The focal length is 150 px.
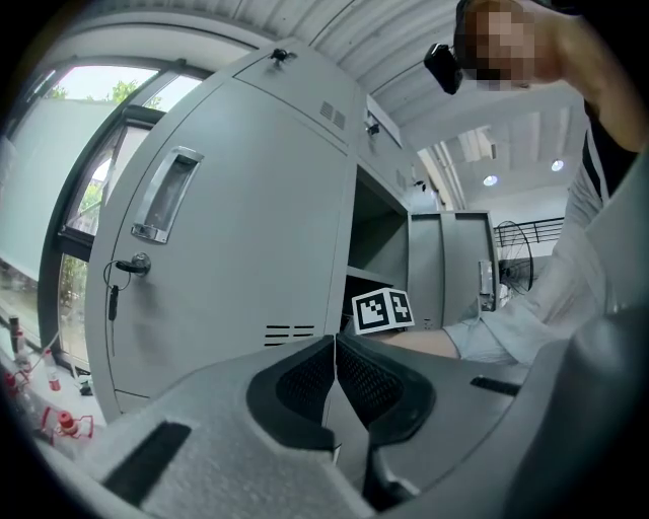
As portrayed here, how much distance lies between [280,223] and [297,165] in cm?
9.7

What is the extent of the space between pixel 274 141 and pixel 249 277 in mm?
189

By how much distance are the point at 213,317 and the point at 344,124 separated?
1.414ft

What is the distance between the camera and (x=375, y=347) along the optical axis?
0.268 feet

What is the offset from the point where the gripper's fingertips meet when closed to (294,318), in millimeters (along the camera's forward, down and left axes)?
(73, 21, 49)

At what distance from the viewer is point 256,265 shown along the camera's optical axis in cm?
16.0

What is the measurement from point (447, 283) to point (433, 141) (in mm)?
1725

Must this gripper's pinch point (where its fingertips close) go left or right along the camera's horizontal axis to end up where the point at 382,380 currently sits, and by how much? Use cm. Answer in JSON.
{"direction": "right", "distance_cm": 1.8}

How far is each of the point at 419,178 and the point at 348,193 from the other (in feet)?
1.774

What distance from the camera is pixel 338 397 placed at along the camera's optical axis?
210 millimetres

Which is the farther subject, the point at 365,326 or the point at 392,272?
the point at 392,272

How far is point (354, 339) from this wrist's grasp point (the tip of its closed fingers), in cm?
1.9

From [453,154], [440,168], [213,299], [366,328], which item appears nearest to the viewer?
[213,299]

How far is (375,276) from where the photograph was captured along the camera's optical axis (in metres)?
0.386

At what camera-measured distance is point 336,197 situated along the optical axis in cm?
24.5

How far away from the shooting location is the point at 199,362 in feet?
0.360

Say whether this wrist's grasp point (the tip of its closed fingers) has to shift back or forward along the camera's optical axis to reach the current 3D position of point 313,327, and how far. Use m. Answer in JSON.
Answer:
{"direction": "forward", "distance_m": 0.089}

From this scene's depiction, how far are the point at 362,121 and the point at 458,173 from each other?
549.1 centimetres

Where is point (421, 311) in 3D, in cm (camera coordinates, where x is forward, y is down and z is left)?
(36.9, 14.3, -25.6)

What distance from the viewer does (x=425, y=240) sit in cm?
40.7

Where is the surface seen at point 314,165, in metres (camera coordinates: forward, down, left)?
(0.222, -0.150, 0.020)

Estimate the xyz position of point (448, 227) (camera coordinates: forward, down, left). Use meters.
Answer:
(0.372, -0.093, -0.350)

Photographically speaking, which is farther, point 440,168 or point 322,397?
point 440,168

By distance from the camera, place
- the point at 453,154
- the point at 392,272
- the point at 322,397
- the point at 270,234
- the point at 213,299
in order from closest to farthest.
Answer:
the point at 322,397 → the point at 213,299 → the point at 270,234 → the point at 392,272 → the point at 453,154

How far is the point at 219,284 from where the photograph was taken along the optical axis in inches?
5.30

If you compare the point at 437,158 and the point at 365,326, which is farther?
the point at 437,158

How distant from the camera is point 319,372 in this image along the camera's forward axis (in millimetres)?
84
